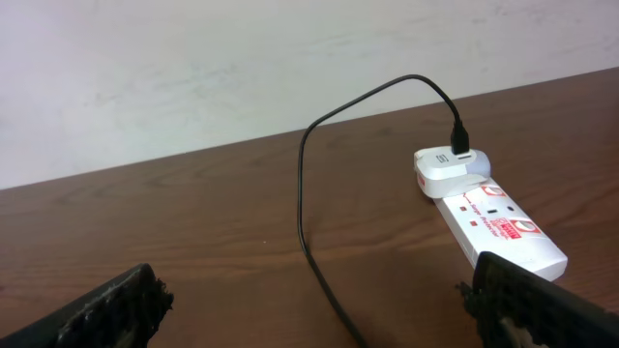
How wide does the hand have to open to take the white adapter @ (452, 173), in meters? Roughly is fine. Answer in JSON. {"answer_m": 0.07}
